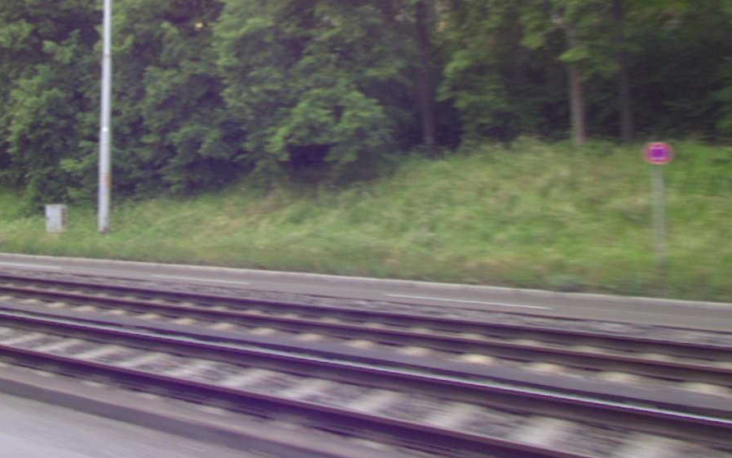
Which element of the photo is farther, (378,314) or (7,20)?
(7,20)

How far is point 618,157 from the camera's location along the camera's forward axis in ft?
77.2

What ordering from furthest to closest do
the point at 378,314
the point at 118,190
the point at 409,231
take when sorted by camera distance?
the point at 118,190 → the point at 409,231 → the point at 378,314

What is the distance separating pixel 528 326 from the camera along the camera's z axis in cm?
1108

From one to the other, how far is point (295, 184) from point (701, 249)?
1215 cm

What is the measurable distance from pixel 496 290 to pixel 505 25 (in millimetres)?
9741

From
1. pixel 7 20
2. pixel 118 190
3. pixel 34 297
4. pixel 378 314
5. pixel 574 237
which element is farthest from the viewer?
pixel 7 20

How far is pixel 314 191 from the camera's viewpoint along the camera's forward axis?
2610 cm

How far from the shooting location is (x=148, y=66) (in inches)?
1187

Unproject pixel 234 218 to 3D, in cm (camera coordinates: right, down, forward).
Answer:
(-411, -29, 2545)

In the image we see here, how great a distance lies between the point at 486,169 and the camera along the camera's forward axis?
2413 centimetres

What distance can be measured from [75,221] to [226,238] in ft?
27.2

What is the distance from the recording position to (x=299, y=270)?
21.5 metres

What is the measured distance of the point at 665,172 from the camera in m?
21.8

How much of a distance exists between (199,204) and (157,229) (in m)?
2.15

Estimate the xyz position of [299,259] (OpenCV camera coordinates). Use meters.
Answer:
(-1.76, 0.79, 21.73)

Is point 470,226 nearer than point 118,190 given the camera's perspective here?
Yes

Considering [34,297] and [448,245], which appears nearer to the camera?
[34,297]

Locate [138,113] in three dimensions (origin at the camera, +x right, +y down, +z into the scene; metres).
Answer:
(-8.36, -4.13, 29.27)

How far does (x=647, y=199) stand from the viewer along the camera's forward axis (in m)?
20.6

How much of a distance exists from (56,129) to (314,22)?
11545mm

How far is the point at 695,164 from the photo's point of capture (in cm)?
2209

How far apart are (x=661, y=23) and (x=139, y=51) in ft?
61.8
